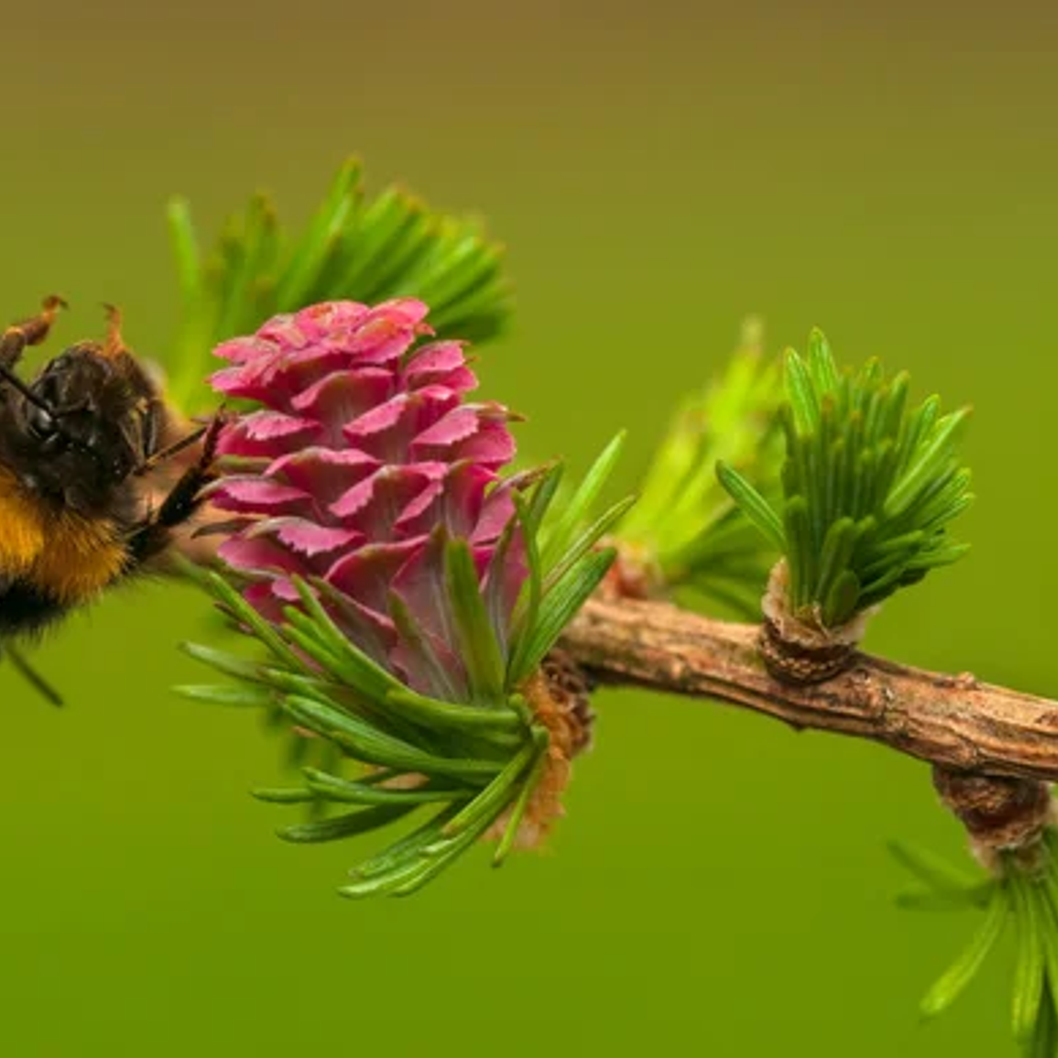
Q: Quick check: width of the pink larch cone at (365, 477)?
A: roughly 0.4in
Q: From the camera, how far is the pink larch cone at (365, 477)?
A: It's 3.7in away.
